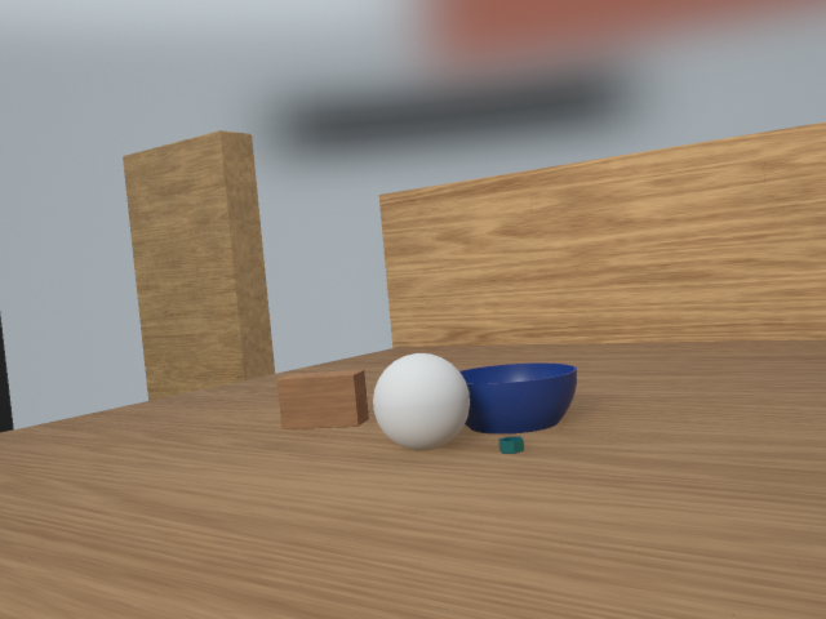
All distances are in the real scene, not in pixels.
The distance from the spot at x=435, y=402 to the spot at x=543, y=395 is 7.6 cm.
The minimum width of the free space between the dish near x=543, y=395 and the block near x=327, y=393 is 6.8 cm.
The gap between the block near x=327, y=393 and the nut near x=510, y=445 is 13.9 cm.
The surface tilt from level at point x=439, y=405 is 87°.
